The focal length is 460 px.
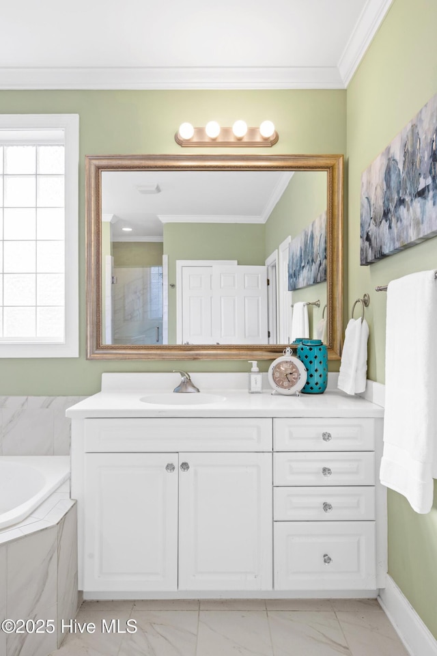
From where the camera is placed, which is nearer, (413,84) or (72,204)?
(413,84)

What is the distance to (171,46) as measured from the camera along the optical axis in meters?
2.20

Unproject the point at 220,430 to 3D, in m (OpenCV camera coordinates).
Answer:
(0.01, 0.42, 1.89)

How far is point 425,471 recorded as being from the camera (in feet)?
4.46

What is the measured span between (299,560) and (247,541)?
0.75ft

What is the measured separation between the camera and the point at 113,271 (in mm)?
2418

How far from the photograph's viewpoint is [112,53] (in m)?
2.26

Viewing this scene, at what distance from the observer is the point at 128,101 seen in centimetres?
244

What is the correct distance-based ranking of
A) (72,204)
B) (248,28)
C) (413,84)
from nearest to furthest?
(413,84) < (248,28) < (72,204)

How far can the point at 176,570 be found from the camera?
188cm

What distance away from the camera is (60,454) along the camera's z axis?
7.98 feet

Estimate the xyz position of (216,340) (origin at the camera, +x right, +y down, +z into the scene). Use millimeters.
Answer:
(-9, 67, 2428)

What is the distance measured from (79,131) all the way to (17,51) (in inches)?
17.2

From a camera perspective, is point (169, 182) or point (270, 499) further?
point (169, 182)

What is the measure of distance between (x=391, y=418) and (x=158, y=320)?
51.0 inches

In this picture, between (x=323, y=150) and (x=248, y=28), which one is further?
(x=323, y=150)

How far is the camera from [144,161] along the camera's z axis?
7.94 ft

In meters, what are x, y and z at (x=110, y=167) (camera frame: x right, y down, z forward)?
(-0.57, -0.85, 2.42)

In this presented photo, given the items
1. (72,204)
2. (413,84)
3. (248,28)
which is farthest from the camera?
(72,204)

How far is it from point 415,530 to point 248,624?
755 millimetres

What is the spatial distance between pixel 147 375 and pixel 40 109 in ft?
5.01

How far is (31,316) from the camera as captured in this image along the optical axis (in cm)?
266

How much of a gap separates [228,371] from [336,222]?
38.6 inches
